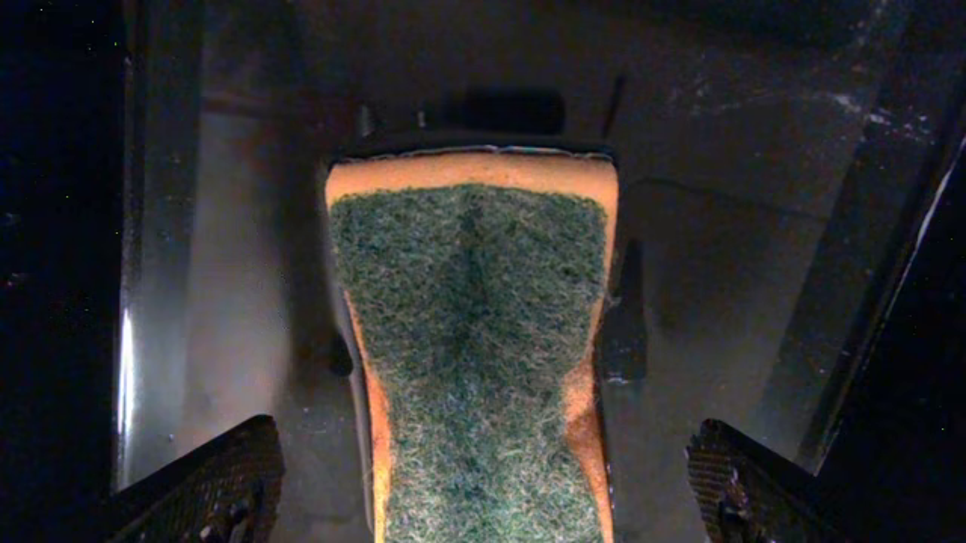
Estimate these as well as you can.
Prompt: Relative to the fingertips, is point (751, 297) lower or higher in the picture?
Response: higher

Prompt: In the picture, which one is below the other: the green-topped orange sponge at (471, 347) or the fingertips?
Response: the fingertips

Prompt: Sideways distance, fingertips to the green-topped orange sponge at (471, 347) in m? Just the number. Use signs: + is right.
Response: -0.002

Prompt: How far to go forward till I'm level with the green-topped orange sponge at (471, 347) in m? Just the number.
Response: 0.006

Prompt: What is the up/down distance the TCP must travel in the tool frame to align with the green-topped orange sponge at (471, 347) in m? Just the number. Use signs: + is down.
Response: -0.019

